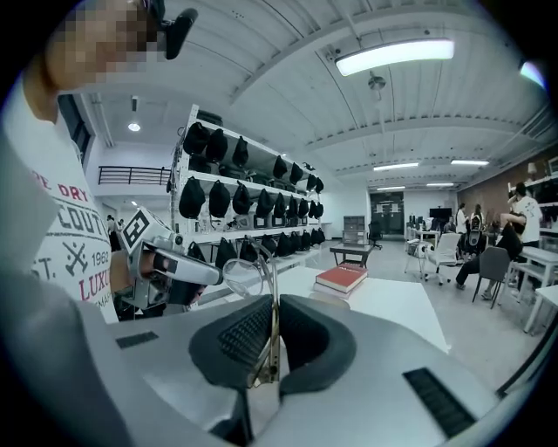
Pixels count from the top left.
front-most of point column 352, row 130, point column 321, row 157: point column 352, row 130
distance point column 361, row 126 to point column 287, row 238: 2.6 meters
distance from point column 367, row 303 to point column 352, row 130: 3.0 meters
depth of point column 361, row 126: 1.9 meters
